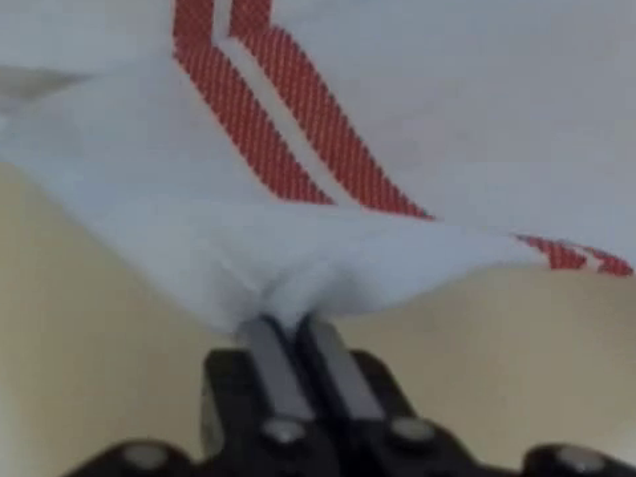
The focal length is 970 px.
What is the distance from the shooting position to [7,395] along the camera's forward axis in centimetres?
25.4

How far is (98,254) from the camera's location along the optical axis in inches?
9.91

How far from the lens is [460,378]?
10.41 inches

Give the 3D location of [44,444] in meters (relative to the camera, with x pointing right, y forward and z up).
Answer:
(-0.074, 0.257, -0.056)

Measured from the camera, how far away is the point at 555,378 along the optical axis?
10.49 inches

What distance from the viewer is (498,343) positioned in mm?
264

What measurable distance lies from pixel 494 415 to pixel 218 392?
12.9cm

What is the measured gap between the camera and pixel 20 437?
256mm

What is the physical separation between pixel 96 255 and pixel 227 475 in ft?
0.45

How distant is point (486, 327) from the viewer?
0.26m

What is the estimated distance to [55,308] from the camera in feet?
0.83

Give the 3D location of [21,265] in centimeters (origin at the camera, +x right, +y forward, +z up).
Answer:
(-7.8, 25.0, -0.7)

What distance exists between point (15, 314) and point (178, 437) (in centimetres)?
5.5

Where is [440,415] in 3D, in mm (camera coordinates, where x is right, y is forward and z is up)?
(31, 265, -46)

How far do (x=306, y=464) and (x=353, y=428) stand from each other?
16mm

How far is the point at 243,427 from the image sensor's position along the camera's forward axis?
0.14 m
